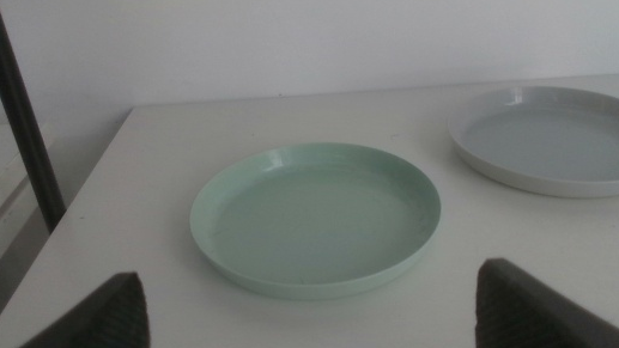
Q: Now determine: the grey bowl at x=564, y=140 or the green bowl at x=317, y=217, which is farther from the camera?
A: The grey bowl
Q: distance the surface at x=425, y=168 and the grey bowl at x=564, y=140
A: 147 mm
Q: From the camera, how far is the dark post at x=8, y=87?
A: 424 mm
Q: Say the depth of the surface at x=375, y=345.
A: 323 mm
